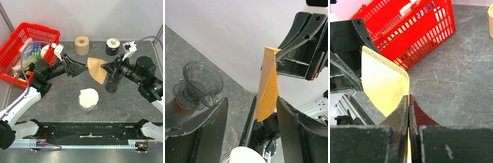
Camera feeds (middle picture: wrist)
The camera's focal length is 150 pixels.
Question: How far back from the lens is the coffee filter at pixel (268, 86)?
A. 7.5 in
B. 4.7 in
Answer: A. 7.5 in

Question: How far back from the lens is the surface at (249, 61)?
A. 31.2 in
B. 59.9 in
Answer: A. 31.2 in

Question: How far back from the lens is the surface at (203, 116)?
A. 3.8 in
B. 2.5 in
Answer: A. 3.8 in

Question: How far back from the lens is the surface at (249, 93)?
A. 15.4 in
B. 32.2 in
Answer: B. 32.2 in

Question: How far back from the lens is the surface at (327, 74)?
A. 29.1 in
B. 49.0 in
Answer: A. 29.1 in

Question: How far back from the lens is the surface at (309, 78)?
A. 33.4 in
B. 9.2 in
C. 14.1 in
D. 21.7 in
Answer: B. 9.2 in

